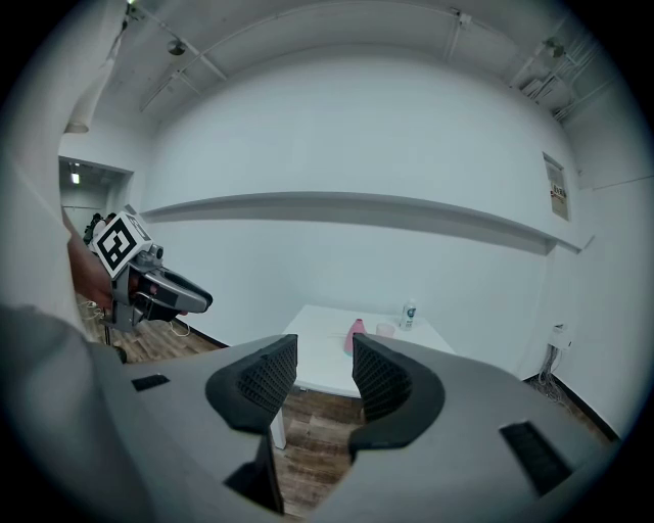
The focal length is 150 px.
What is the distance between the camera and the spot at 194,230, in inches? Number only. 52.5
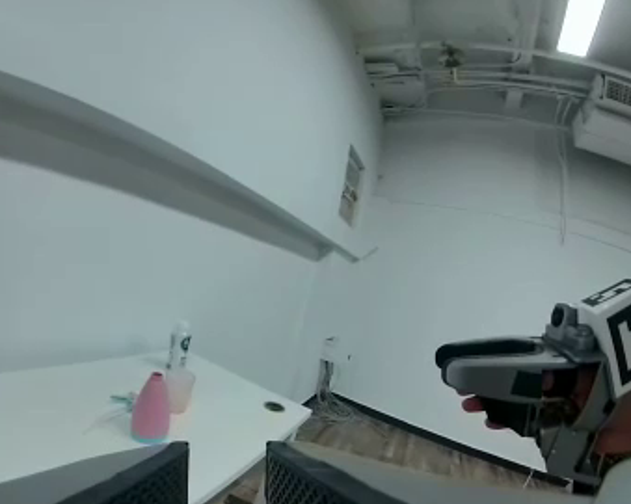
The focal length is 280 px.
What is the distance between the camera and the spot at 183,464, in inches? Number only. 3.0
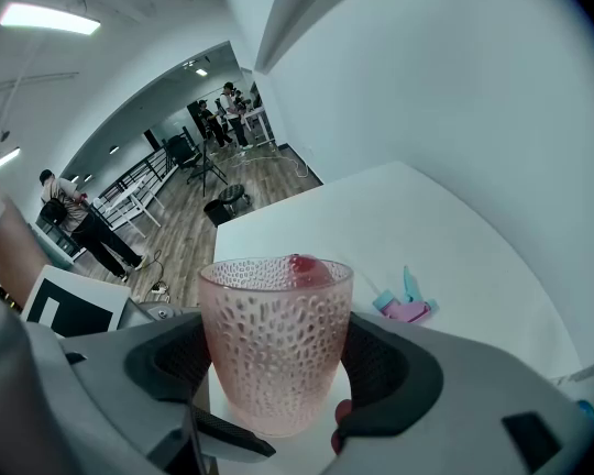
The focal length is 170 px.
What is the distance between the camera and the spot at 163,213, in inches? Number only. 99.4
